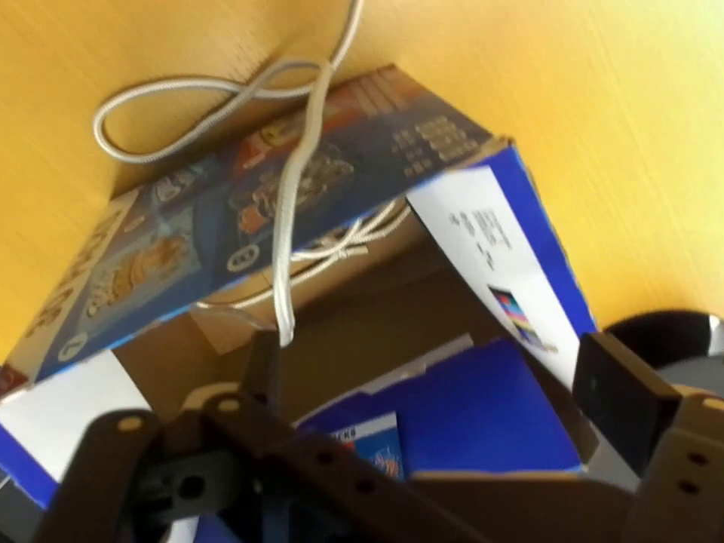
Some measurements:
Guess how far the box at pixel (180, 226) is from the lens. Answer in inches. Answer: Approximately 11 inches.
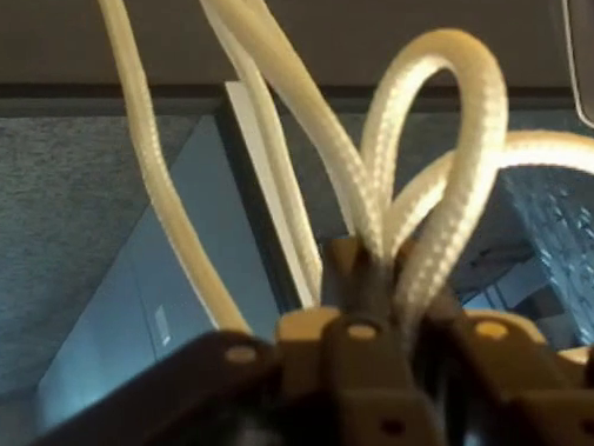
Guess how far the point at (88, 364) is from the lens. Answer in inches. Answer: Approximately 146 inches.
